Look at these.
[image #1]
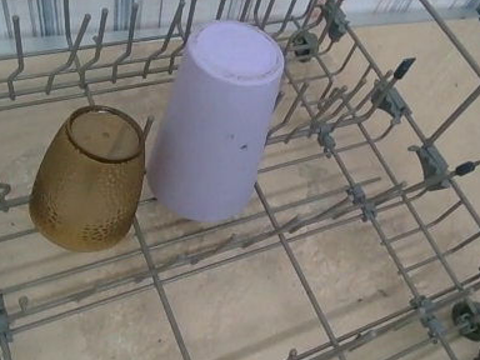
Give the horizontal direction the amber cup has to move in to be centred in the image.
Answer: Right
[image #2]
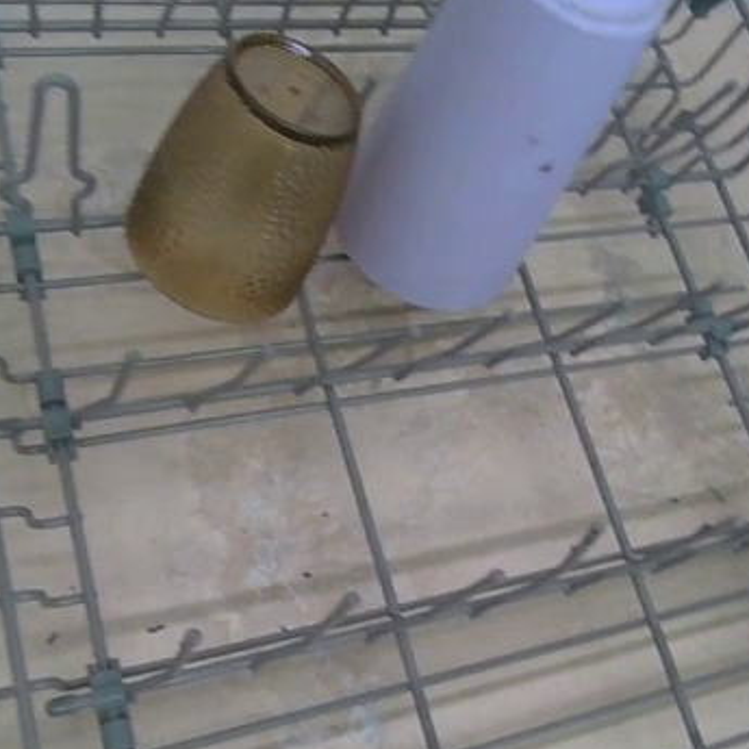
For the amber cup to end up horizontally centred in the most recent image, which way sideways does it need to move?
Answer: Right
